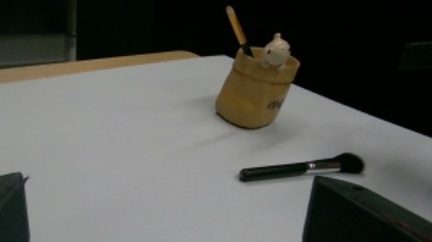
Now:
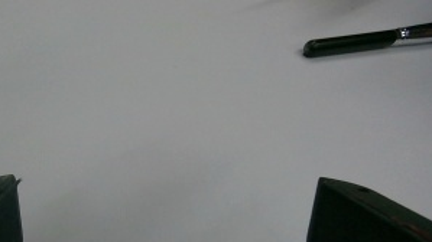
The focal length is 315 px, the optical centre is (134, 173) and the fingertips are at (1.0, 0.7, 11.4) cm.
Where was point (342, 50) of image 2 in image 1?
[269, 177]
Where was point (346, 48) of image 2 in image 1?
[271, 175]
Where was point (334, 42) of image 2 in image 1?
[261, 171]
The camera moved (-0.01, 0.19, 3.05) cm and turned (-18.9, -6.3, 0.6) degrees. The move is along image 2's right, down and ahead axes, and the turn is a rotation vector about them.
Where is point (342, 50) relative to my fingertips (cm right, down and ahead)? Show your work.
Same point in image 1: (269, 177)
Lens distortion: small, but the point shifts too little to triangulate reliably
Depth ~ 23.6 cm
Right of the camera = (x - centre x) * depth / focal length = (342 - 134) * 23.6 / 315 = 15.6 cm
Down from the camera = (y - centre y) * depth / focal length = (50 - 173) * 23.6 / 315 = -9.2 cm
Offset = (right, down, depth) - fingertips = (15.6, -9.2, 23.6) - (1.0, 0.7, 11.4) = (14.6, -9.9, 12.2) cm
Would closing now pinch that exact spot? no
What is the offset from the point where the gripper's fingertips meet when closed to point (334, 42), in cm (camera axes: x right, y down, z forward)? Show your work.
Same point in image 1: (261, 171)
Lens distortion: small, but the point shifts too little to triangulate reliably
Depth ~ 23.2 cm
Right of the camera ~ 14.9 cm
Down from the camera ~ -9.8 cm
Offset = (right, down, depth) - fingertips = (14.9, -9.8, 23.2) - (1.0, 0.7, 11.4) = (13.9, -10.5, 11.8) cm
Would closing now pinch that exact spot? no
